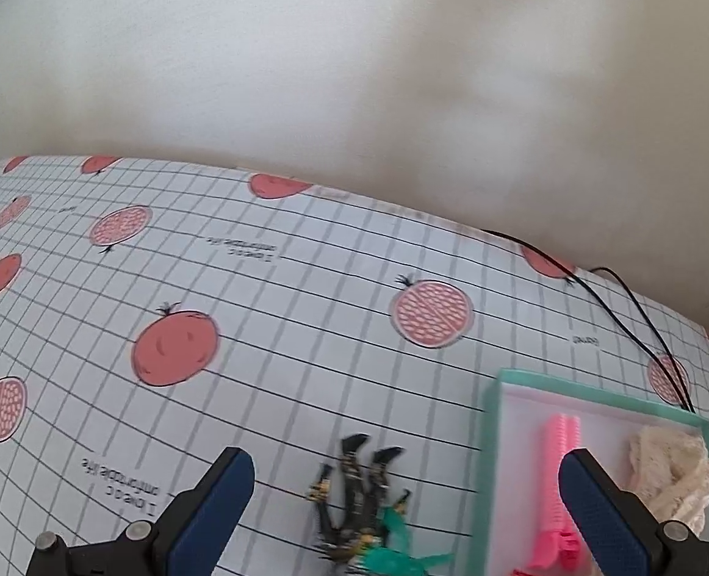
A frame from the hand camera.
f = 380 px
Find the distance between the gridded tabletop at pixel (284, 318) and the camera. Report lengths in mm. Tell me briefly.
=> I'd say 276 mm.
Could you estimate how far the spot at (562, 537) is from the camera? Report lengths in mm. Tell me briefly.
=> The camera is 158 mm from the spot at (562, 537).
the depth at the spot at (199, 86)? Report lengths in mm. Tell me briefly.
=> Its depth is about 407 mm.
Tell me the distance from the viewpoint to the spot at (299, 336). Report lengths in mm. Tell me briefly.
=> 267 mm, roughly.
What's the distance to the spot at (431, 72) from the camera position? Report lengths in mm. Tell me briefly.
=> About 334 mm from the camera.
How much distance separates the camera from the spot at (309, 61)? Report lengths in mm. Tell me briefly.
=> Roughly 359 mm from the viewpoint.
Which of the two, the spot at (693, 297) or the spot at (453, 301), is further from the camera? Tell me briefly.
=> I think the spot at (693, 297).
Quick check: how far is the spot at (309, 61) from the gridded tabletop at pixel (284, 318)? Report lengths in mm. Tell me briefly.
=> Around 285 mm, point to point.
